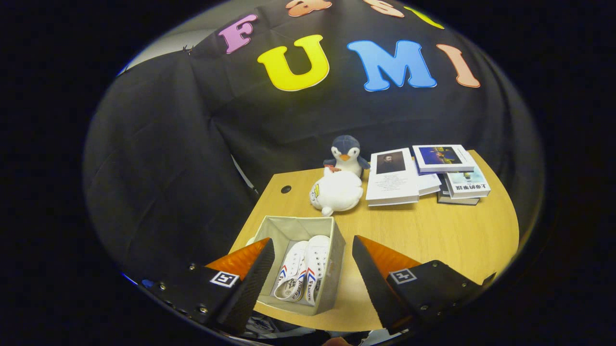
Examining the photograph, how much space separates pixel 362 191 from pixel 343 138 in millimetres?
218

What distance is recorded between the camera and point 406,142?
65.4 cm

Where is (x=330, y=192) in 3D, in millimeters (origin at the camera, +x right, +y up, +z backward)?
(57, -49, -493)

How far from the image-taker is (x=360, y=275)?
0.330 metres

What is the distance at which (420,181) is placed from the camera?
0.439m

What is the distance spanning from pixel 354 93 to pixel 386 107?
159 mm

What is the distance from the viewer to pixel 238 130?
2.721 feet

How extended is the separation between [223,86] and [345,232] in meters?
1.030

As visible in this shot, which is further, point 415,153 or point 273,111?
point 273,111

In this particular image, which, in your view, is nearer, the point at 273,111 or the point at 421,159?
the point at 421,159

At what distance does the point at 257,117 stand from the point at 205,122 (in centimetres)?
41.1

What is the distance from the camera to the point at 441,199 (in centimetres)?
38.4

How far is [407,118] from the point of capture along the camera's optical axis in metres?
0.581

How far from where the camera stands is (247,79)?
61.0 centimetres

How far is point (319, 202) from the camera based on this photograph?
0.519 metres

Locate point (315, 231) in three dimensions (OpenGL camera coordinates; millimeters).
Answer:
(7, -153, -383)

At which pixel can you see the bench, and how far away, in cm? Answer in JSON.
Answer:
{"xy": [432, 235], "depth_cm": 32.7}

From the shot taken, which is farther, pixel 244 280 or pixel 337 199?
pixel 337 199
